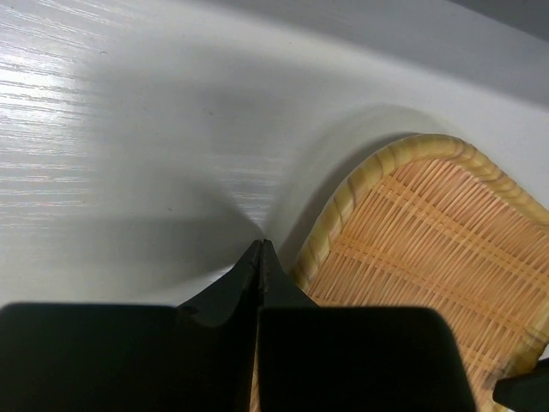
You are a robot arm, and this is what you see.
<question>From the camera's point of view, which is nearer: the spot at pixel 460,39 or the spot at pixel 548,318? Answer in JSON.</question>
<answer>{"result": "spot at pixel 460,39"}</answer>
<question>From the camera's point of view, which is nearer: the spot at pixel 115,80 or the spot at pixel 373,302? Answer in JSON.</question>
<answer>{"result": "spot at pixel 115,80"}</answer>
<question>From the camera's point of view, which is nearer: the spot at pixel 147,158 or the spot at pixel 415,281? Answer in JSON.</question>
<answer>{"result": "spot at pixel 147,158"}</answer>
<question>Taking depth into account, what's the distance between the spot at pixel 147,158 and the spot at pixel 484,190 (centimeters)? Answer in JSON.</question>
<answer>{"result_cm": 17.1}</answer>
<question>What's the depth of the spot at pixel 484,190 in this frame (centimeters)? Answer in JSON.</question>
<answer>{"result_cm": 18.1}</answer>
<question>What distance separates the spot at pixel 460,39 from the spot at pixel 373,302 (centimeters)? Answer in JSON.</question>
<answer>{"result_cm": 13.8}</answer>
